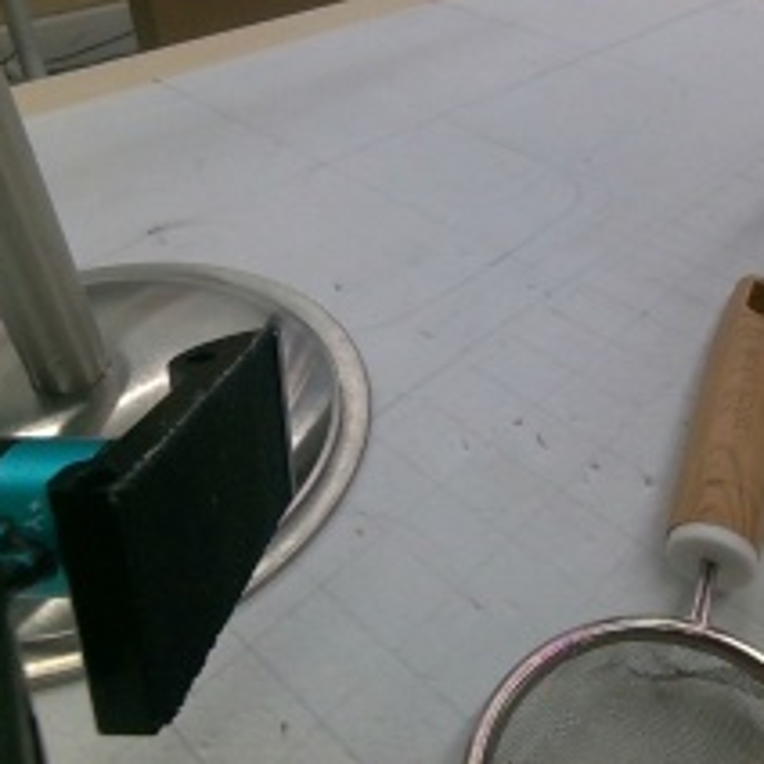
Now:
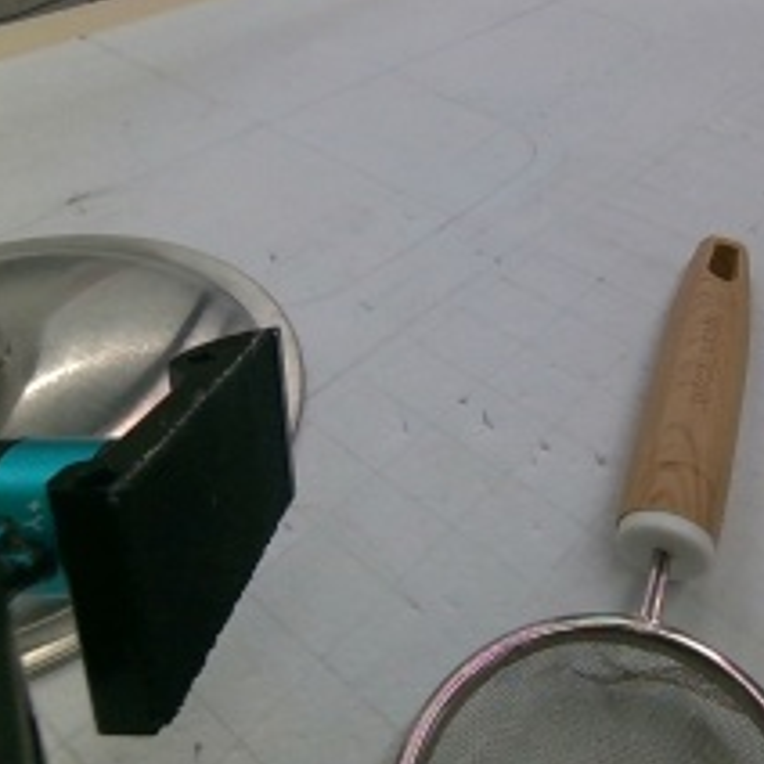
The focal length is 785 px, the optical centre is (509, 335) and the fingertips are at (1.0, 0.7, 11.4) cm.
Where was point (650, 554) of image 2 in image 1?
[698, 564]
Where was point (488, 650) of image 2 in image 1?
[549, 646]
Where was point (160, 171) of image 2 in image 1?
[230, 205]
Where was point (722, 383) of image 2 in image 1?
[762, 410]
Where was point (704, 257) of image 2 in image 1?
[743, 295]
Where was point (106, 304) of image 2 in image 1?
[182, 324]
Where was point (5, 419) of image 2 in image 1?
[100, 426]
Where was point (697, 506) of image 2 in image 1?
[741, 520]
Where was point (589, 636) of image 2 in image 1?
[641, 636]
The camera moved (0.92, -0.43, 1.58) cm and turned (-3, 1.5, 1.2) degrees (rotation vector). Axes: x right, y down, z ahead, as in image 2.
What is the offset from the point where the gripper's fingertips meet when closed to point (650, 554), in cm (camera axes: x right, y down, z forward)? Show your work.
Same point in image 1: (698, 564)
Lens distortion: small
Without the rotation = (698, 564) rotated by (3, -1.5, -1.2) degrees = (678, 515)
Disparity in y = 515 - 554 = -39 px
Pixels from centre = 515 - 335 = 180 px
Depth = (focal length × move down - pixels from centre × move ahead) / disparity = (785 × (-0.43) - 180 × 1.58) / (-39) = (-337.55 - 284.4) / (-39) = -621.95 / (-39) = 15.9 cm
Right of the camera = (x - centre x) × depth / focal length = (650 - 509) × 15.9 / 785 = 2.9 cm
Down from the camera = (y - centre y) × depth / focal length = (554 - 335) × 15.9 / 785 = 4.4 cm
Offset = (right, down, depth) - fingertips = (2.9, 4.4, 15.9) - (1.0, 0.7, 11.4) = (1.9, 3.7, 4.5) cm
Between the fingers? no
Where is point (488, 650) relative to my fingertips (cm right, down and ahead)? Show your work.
Same point in image 1: (549, 646)
Lens distortion: small
Without the rotation = (549, 646) rotated by (3, -1.5, -1.2) degrees = (534, 598)
Disparity in y = 598 - 650 = -52 px
Pixels from centre = 598 - 335 = 263 px
Depth = (focal length × move down - pixels from centre × move ahead) / disparity = (785 × (-0.43) - 263 × 1.58) / (-52) = (-337.55 - 415.54) / (-52) = -753.09 / (-52) = 14.5 cm
Right of the camera = (x - centre x) × depth / focal length = (488 - 509) × 14.5 / 785 = -0.4 cm
Down from the camera = (y - centre y) × depth / focal length = (650 - 335) × 14.5 / 785 = 5.8 cm
Offset = (right, down, depth) - fingertips = (-0.4, 5.8, 14.5) - (1.0, 0.7, 11.4) = (-1.4, 5.1, 3.1) cm
Between the fingers? no
